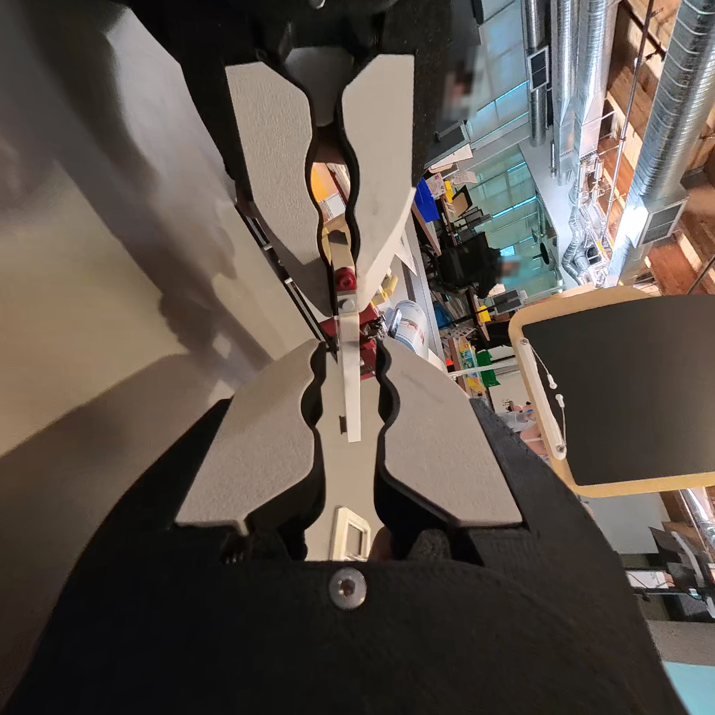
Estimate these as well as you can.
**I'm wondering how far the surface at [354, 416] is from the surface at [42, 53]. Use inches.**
Estimated: 8.6 in.

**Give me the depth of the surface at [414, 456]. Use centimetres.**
7.6 cm or so.

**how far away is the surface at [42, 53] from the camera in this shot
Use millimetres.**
About 149 mm from the camera.

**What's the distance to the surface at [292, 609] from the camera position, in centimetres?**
I'd estimate 4.7 cm.

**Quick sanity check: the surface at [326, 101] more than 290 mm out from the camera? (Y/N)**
N.

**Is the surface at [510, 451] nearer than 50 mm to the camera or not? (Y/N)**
N.

